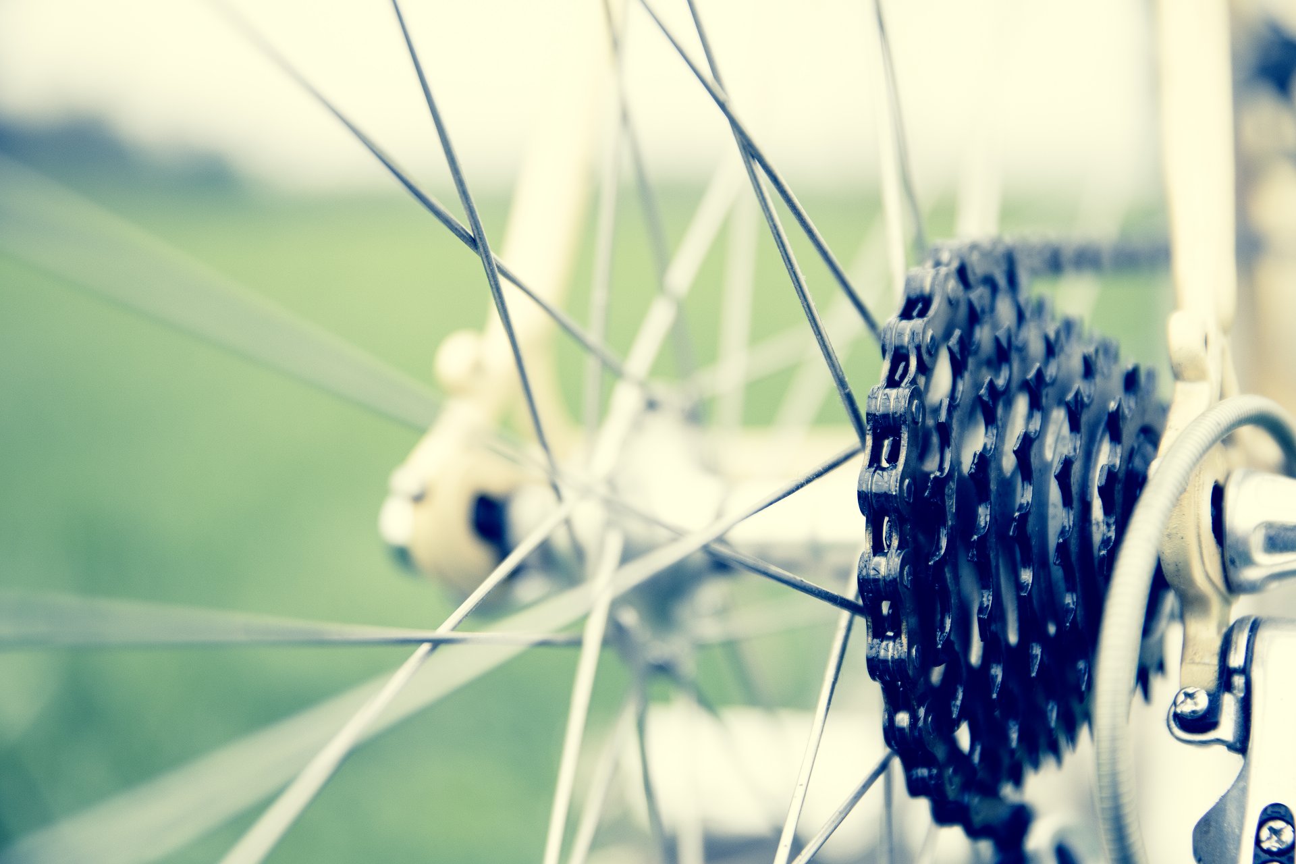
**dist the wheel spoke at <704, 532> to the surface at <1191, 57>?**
Somewhere around 13.7 cm.

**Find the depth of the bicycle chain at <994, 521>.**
28.8 cm.

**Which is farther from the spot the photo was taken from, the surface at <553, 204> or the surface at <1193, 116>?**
It would be the surface at <553, 204>.

